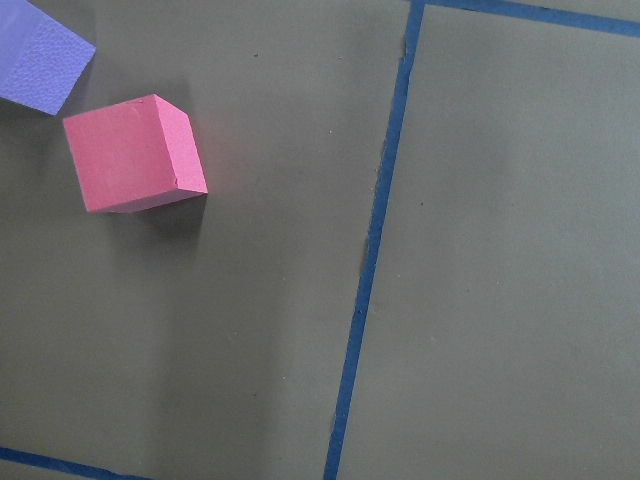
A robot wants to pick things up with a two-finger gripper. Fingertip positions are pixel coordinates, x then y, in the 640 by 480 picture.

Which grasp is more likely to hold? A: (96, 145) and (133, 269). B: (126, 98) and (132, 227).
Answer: B

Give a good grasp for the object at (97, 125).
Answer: [[126, 98], [159, 220]]

